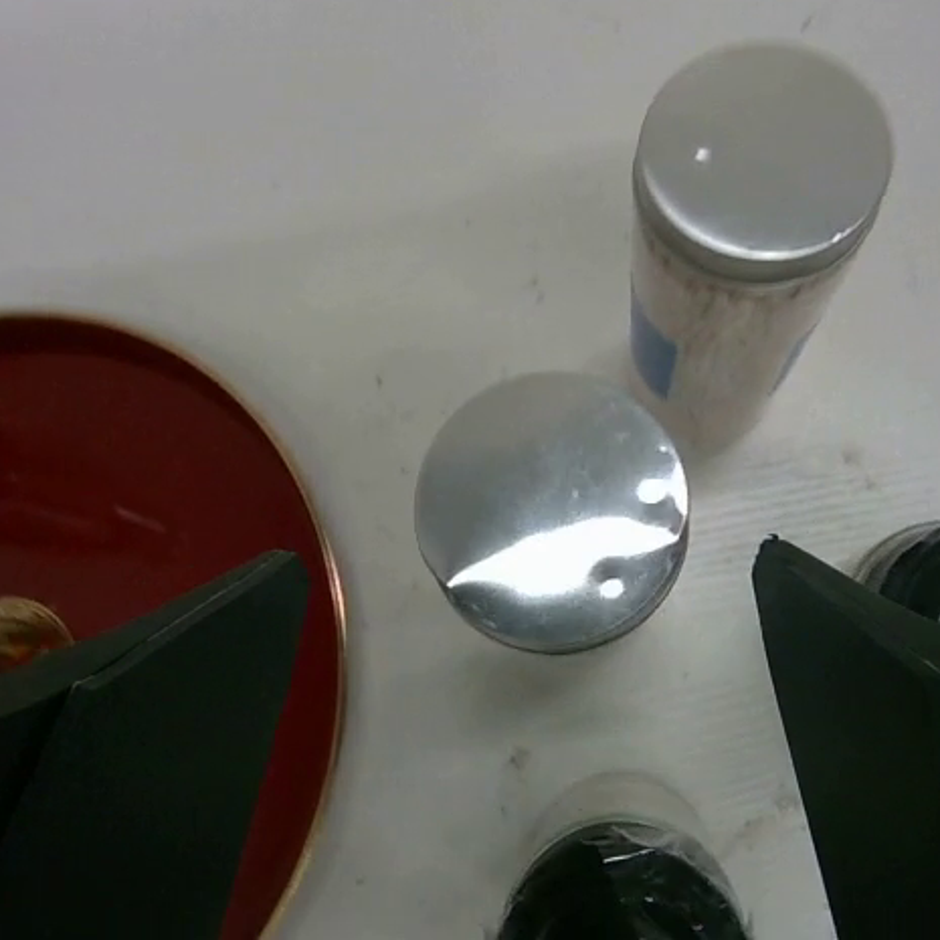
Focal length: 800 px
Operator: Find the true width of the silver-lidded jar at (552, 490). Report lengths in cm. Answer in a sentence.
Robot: The breadth of the silver-lidded jar at (552, 490) is about 5.8 centimeters.
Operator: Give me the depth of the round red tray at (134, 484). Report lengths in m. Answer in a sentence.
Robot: The distance between the lens and the round red tray at (134, 484) is 0.330 meters.
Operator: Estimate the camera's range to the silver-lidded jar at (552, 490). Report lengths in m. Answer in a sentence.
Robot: From the viewpoint of this photo, the silver-lidded jar at (552, 490) is 0.169 meters away.
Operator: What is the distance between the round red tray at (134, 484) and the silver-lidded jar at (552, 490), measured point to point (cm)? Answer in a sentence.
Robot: The segment joining the round red tray at (134, 484) and the silver-lidded jar at (552, 490) has a length of 23.8 centimeters.
